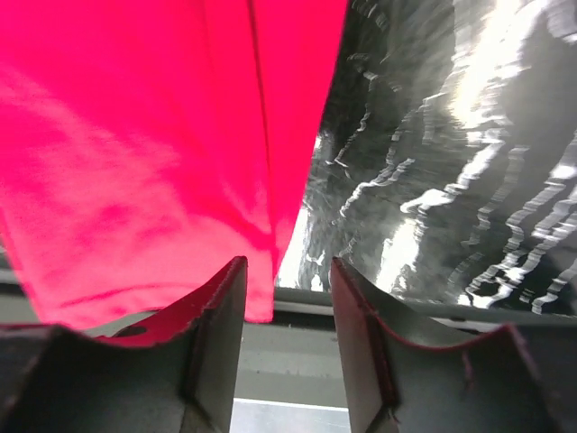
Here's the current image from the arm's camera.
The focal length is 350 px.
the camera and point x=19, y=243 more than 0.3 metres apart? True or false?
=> false
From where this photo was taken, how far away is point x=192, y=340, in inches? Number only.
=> 2.8
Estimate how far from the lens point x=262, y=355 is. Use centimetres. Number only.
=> 26.9
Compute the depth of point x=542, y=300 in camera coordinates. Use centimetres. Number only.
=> 21.7
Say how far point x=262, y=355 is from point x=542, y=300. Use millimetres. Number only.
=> 193
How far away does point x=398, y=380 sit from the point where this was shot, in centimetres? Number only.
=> 6.0
